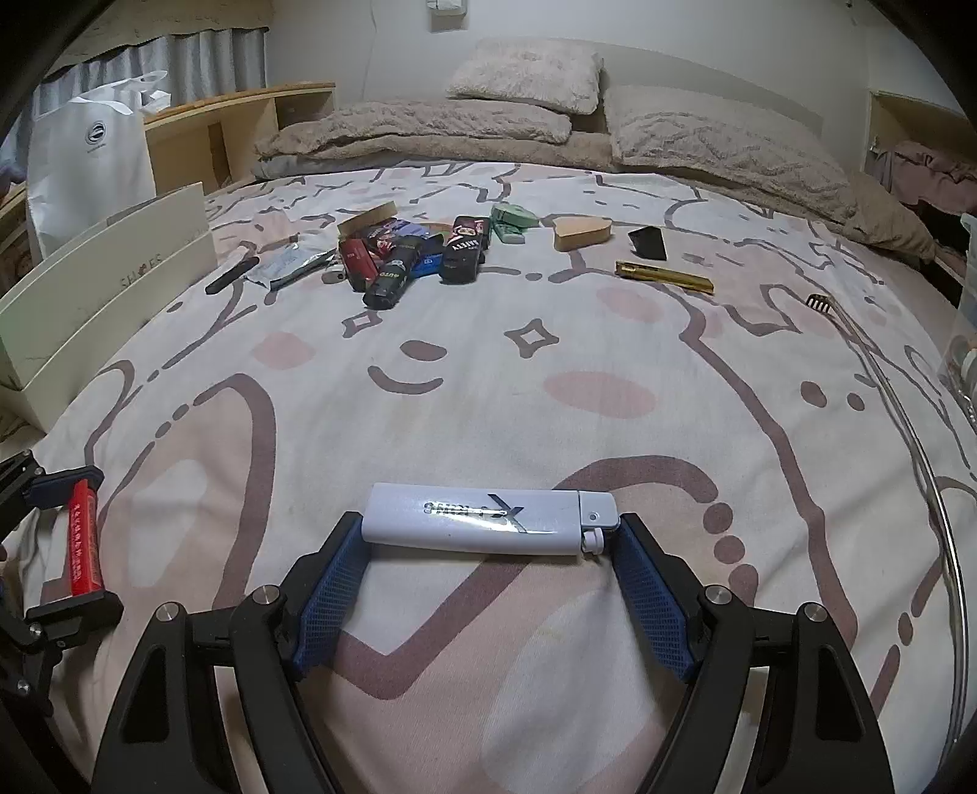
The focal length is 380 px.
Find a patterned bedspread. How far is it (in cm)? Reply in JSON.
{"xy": [252, 415], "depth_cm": 15.1}
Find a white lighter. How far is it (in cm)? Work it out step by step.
Position in the image: (419, 517)
Endpoints: (489, 553), (491, 489)
Apparent size = sqrt((491 - 489)**2 + (553 - 489)**2) = 64 px
True size ~ 2.0 cm
Depth = focal length * true size / apparent size = 380 * 2.0 / 64 = 11.9 cm
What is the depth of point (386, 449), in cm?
13.8
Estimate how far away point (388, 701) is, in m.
0.075
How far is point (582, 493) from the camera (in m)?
0.113
